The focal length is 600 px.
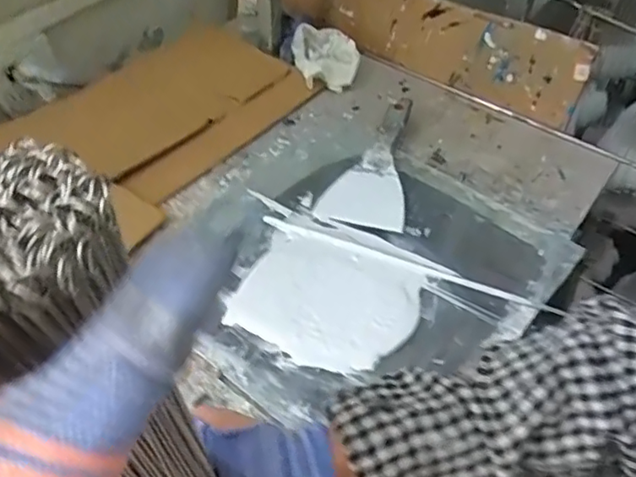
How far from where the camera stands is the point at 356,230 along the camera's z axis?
634 mm

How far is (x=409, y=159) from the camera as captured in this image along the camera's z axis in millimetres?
719

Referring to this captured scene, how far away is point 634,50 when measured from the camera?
1.03 m

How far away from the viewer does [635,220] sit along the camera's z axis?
136.8cm

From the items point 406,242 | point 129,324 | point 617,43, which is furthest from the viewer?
point 617,43

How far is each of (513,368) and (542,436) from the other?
0.137ft

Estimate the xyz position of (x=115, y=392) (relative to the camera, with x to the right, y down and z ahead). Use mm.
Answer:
(-47, 36, 138)

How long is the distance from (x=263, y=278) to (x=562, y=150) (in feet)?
1.35

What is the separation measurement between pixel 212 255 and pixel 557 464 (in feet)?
0.99

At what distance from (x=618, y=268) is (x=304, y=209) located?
924 millimetres

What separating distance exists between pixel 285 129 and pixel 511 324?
36.0 cm

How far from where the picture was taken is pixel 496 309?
576mm

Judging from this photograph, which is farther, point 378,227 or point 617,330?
point 378,227

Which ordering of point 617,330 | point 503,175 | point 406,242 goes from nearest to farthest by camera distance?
point 617,330, point 406,242, point 503,175

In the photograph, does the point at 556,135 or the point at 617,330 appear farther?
the point at 556,135

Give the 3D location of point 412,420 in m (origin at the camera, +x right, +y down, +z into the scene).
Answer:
(0.056, 0.107, 0.355)

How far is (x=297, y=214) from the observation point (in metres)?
0.65

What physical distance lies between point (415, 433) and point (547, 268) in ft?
1.06

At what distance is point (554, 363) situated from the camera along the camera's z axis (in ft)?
1.17

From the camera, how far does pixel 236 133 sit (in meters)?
0.75

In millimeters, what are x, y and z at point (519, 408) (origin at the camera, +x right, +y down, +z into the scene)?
(118, 99, 353)

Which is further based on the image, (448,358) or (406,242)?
(406,242)

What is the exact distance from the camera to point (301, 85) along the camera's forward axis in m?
0.79
